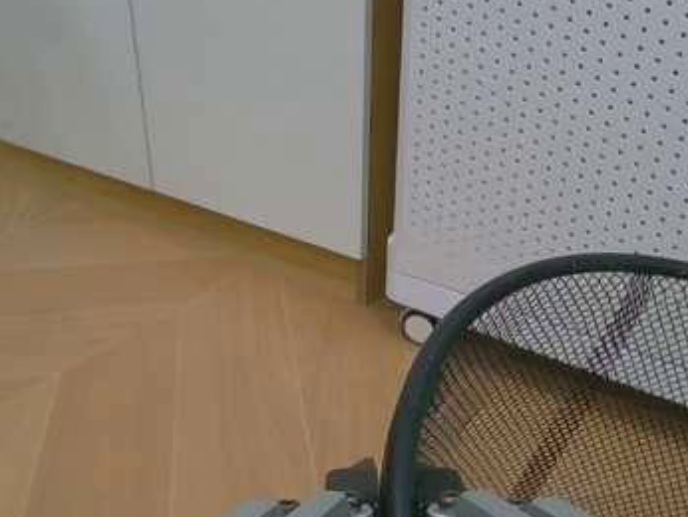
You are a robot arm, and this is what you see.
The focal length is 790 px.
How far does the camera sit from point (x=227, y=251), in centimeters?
Roughly 121.6 cm

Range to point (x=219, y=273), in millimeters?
Roughly 1158 mm

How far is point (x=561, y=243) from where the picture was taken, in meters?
Roughly 0.813 m

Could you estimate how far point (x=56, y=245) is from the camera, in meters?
Roughly 1.239 m

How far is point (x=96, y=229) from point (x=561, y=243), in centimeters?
Roughly 79.3 cm

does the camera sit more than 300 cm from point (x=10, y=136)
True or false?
False

